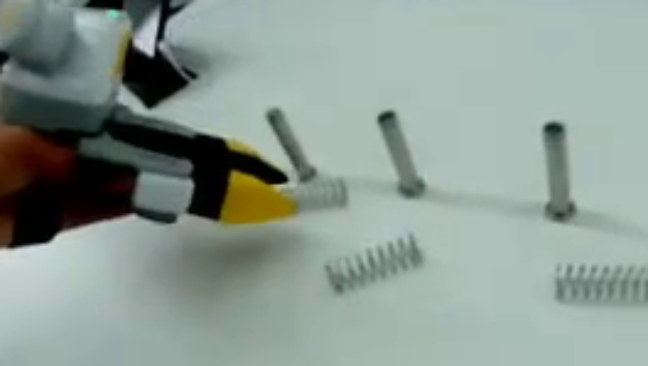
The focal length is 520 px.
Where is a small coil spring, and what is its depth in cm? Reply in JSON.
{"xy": [401, 256], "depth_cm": 27.8}
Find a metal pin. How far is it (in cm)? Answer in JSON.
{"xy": [411, 185], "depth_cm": 30.8}
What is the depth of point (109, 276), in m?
0.375
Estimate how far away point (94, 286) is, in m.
0.375
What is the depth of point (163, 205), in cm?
26.8
